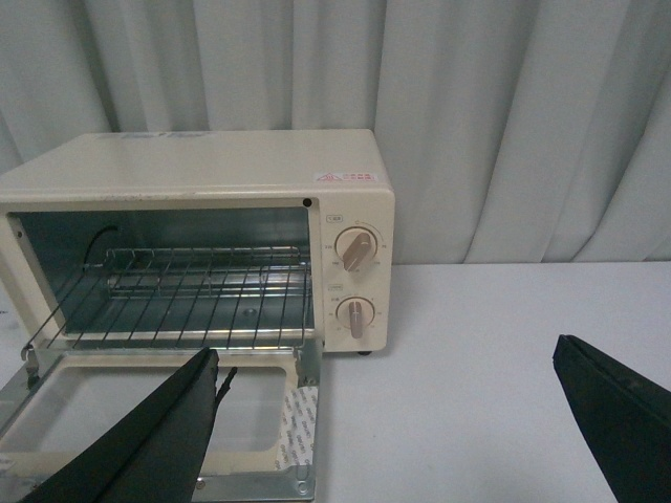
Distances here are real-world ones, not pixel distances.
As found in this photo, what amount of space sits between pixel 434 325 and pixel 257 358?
0.719ft

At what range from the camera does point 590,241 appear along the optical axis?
594mm

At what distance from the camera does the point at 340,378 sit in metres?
0.428

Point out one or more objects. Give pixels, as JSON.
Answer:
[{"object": "oven", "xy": [209, 173]}]

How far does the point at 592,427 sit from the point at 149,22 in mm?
516

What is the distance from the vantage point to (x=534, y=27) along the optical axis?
1.404ft

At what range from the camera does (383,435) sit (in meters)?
0.372

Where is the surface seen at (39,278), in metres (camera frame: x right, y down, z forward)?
(-0.273, 0.020, 0.380)

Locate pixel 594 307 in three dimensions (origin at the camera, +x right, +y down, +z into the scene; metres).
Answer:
(0.331, 0.065, 0.531)

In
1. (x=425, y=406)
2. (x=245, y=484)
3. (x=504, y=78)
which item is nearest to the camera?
(x=245, y=484)

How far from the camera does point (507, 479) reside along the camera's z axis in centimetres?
33.7

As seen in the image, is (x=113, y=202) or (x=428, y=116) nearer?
(x=113, y=202)

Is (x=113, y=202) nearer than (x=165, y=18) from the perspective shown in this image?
Yes

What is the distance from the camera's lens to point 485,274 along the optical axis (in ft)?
1.948

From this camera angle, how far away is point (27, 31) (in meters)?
0.441

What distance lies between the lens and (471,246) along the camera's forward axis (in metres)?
0.597

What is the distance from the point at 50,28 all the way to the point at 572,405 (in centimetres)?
57.1

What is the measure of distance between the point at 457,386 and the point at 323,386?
13.6cm
